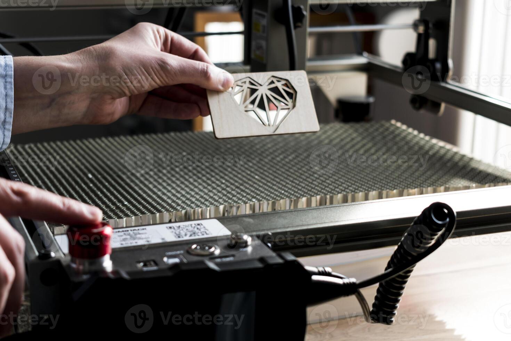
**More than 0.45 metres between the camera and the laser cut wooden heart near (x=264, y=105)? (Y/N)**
Y

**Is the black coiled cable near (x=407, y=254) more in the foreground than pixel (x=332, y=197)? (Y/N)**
Y

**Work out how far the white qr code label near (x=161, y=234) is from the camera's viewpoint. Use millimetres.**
It's about 610 millimetres away.

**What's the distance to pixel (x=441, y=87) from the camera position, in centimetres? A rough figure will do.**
About 101 centimetres from the camera.

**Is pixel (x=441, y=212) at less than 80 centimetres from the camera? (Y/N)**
Y

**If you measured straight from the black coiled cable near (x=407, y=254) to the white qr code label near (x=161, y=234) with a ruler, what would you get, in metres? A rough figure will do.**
Just about 0.17 metres.

